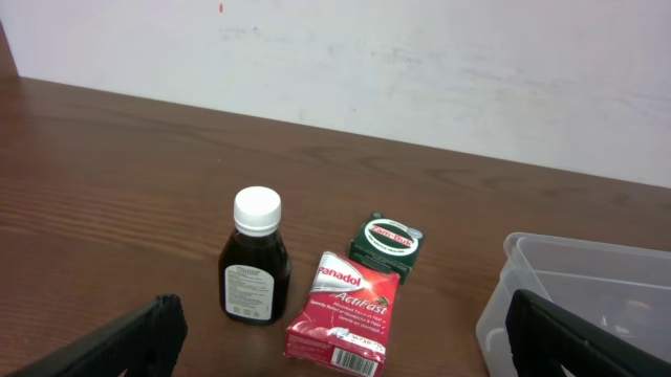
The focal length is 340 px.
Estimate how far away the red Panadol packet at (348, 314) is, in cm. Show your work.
Actual size ≈ 6.1 cm
Edges: (307, 303), (389, 326)
Size in pixels = sqrt((389 - 307)^2 + (326 - 303)^2) = 85 px
Distance from the camera = focal length * actual size / size in pixels = 340 * 6.1 / 85 = 24.4 cm
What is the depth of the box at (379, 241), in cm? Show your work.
Actual size ≈ 6.0 cm
Edges: (358, 232), (415, 259)
Size in pixels = sqrt((415 - 358)^2 + (259 - 232)^2) = 63 px
Distance from the camera = focal length * actual size / size in pixels = 340 * 6.0 / 63 = 32.4 cm
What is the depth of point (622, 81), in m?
0.544
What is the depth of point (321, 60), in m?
0.551
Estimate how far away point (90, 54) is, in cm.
56.6
